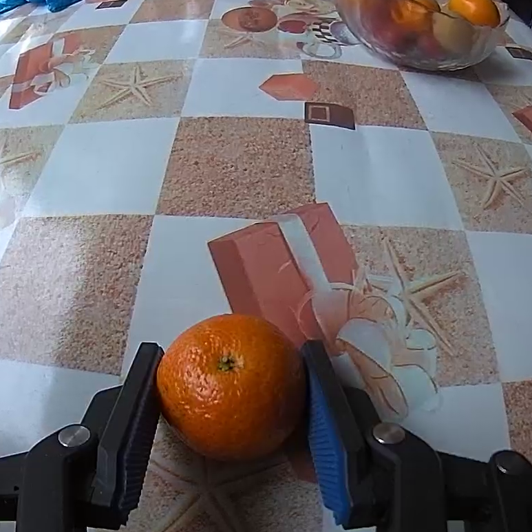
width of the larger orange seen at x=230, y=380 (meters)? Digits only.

0.035

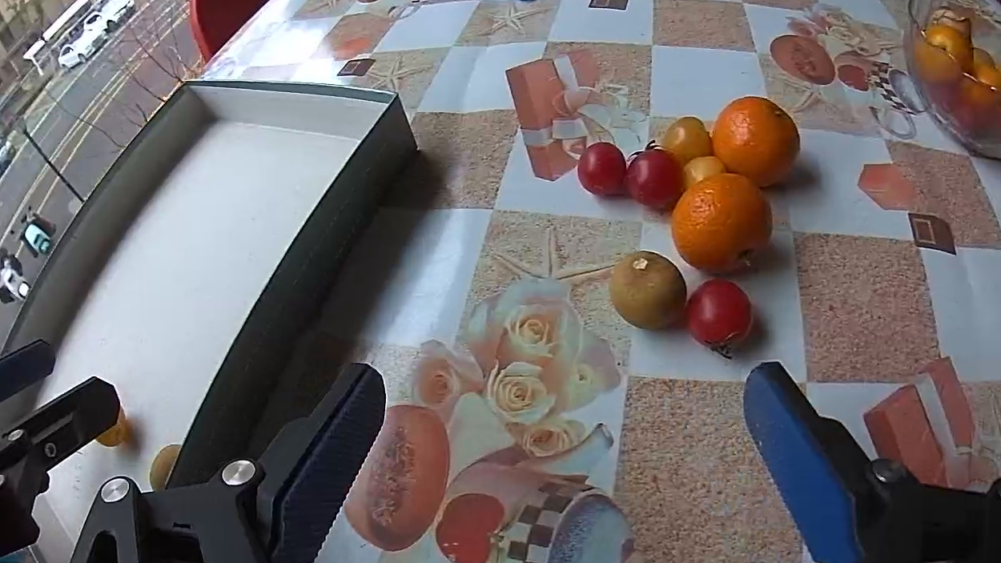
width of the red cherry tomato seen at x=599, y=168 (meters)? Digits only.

0.020

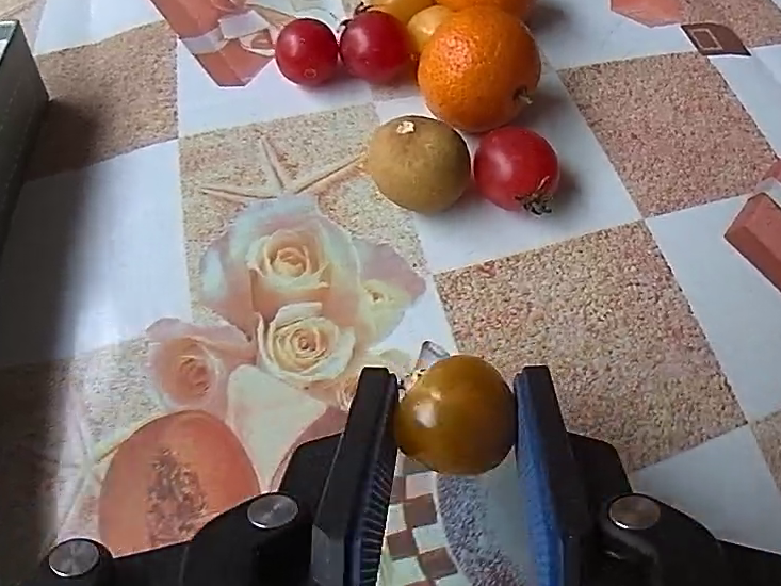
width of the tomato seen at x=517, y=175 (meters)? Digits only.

0.023

